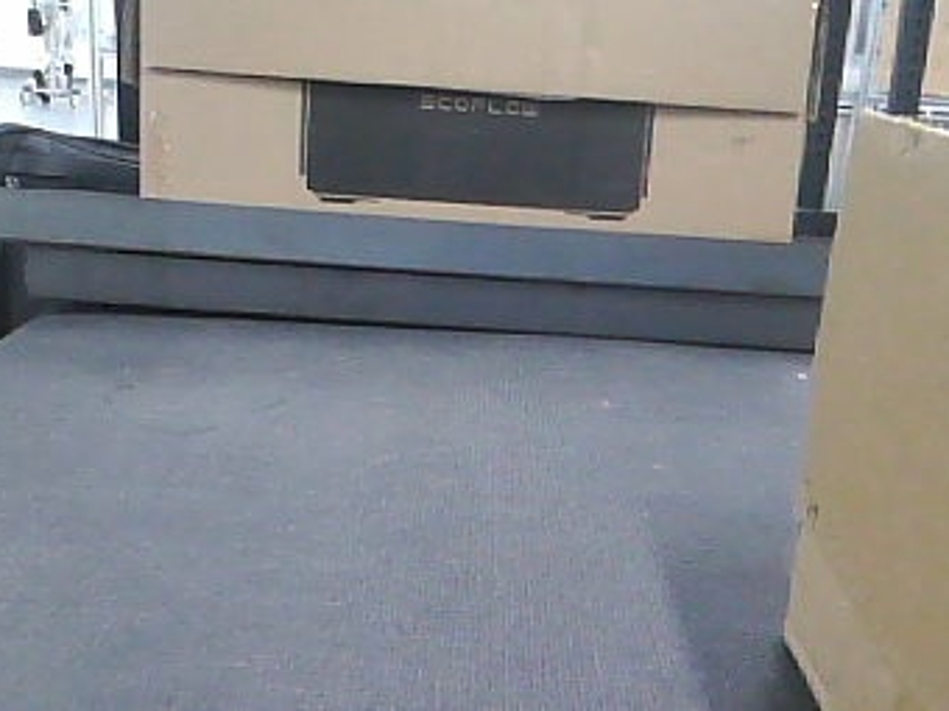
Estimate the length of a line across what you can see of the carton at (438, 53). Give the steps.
True size ~ 52.0 cm
Opposite edges: (147, 34), (807, 79)
Size in the image = sqrt((807 - 147)**2 + (79 - 34)**2) = 662 px
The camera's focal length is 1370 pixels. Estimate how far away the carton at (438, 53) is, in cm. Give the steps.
Depth = focal length * true size / size in the image = 1370 * 52.0 / 662 = 107.6 cm
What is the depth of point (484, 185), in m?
1.13
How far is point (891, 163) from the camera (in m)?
0.43
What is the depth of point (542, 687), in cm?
50.5
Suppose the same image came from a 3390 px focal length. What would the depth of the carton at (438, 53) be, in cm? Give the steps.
Depth = focal length * true size / size in the image = 3390 * 52.0 / 662 = 266.3 cm
